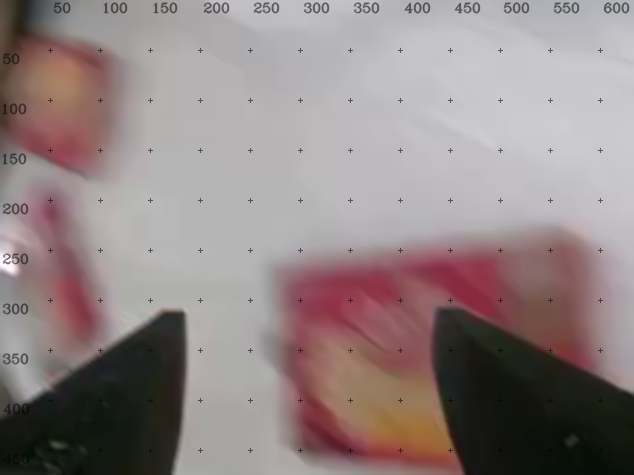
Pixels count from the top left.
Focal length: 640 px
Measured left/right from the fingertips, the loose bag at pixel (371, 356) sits 5.2 cm right.
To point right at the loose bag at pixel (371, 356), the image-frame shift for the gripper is down.
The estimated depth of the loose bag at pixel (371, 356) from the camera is 31.8 cm.
